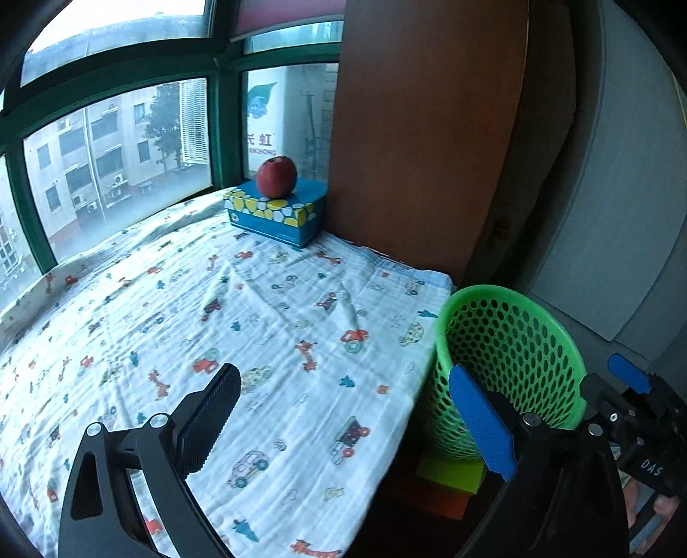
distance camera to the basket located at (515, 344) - 40.8 centimetres.
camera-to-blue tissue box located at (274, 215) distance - 48.5 centimetres.
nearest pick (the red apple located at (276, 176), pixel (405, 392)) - Pixel (405, 392).
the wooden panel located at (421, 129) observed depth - 33.9 centimetres.
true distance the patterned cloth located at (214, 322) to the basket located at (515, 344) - 51.9 centimetres.
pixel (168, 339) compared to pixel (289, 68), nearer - Pixel (168, 339).
